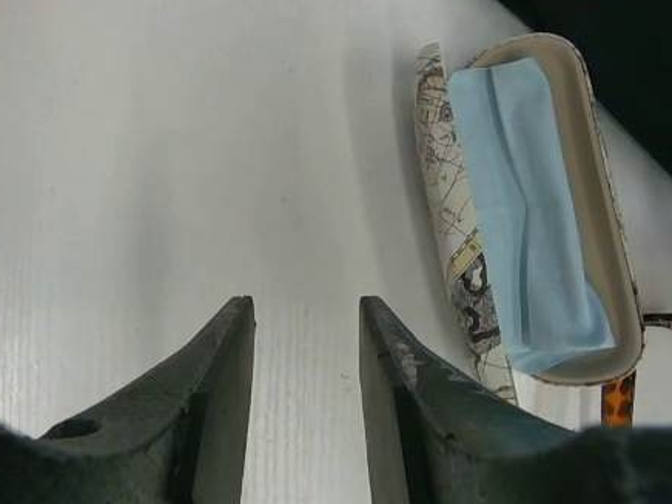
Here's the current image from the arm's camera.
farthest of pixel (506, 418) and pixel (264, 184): pixel (264, 184)
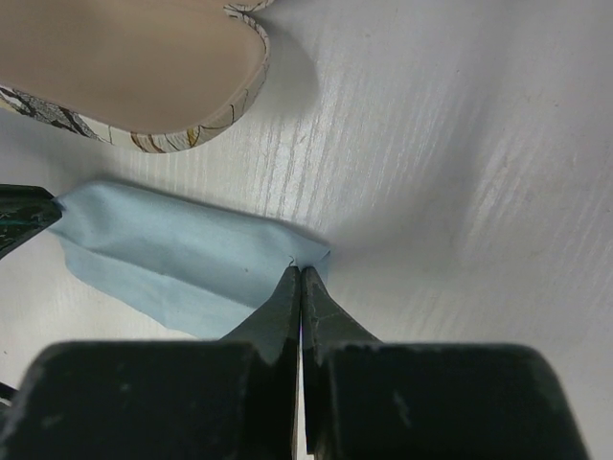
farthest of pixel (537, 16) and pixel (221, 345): pixel (537, 16)
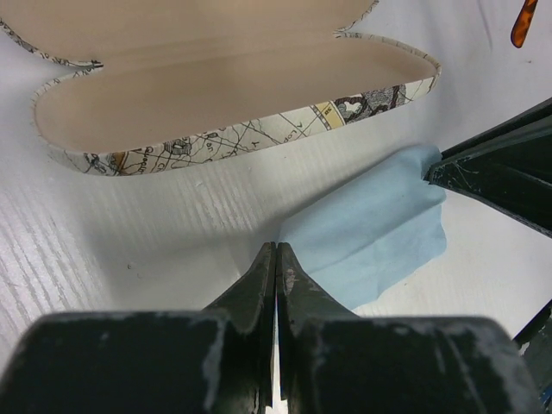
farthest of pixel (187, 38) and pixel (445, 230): pixel (445, 230)
